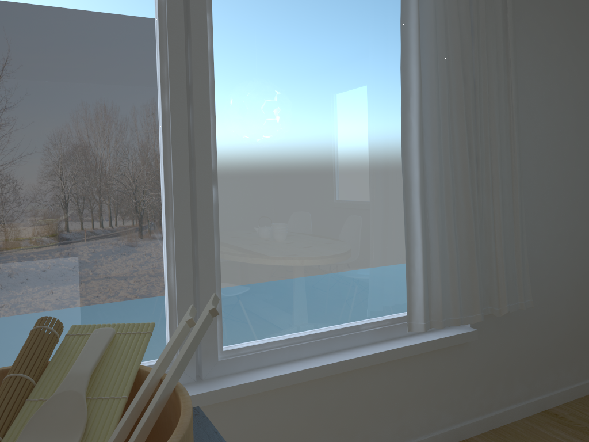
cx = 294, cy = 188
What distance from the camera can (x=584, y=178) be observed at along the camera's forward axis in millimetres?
2942

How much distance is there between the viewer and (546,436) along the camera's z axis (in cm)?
251

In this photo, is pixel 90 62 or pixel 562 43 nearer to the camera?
pixel 90 62

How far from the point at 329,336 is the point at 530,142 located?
1.50m

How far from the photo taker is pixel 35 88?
171 centimetres

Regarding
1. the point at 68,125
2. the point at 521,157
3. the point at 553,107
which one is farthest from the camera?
the point at 553,107

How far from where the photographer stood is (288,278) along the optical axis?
7.08 ft

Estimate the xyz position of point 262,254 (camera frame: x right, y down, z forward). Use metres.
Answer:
(-0.13, 0.27, 2.10)

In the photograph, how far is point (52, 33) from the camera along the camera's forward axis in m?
1.73

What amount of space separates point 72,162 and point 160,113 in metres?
0.36

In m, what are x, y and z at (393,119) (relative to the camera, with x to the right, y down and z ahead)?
(0.47, -0.33, 2.41)

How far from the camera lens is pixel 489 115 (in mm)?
2489

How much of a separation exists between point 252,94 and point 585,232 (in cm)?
215

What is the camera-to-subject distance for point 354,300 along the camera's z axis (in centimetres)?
232

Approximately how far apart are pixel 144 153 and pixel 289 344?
3.24ft

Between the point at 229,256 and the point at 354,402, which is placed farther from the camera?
the point at 354,402

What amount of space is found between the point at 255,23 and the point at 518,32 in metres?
1.47

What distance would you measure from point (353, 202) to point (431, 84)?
64 centimetres

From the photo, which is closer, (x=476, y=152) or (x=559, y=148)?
(x=476, y=152)

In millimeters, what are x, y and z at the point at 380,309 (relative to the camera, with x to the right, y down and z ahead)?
(403, 567, 2387)

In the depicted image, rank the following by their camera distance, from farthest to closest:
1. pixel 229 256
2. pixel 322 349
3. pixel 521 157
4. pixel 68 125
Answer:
pixel 521 157
pixel 322 349
pixel 229 256
pixel 68 125

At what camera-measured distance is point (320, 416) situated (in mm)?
2131

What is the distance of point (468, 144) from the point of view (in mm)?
2381
